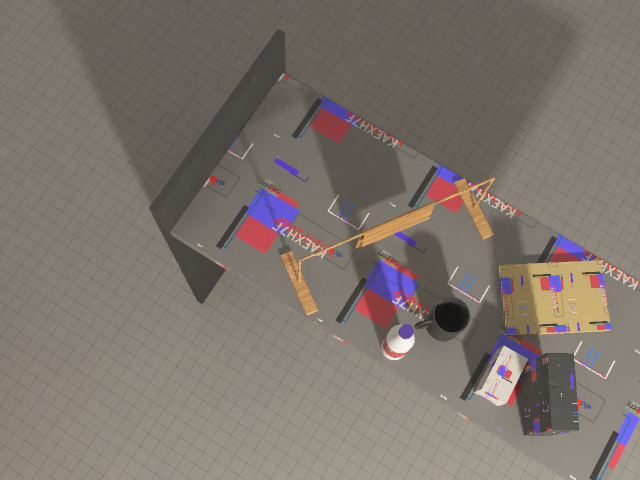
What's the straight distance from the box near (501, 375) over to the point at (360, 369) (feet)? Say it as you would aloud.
three feet
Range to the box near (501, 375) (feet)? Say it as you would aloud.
six feet
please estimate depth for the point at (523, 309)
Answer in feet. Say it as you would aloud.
seven feet
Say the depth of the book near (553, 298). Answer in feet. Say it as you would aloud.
seven feet
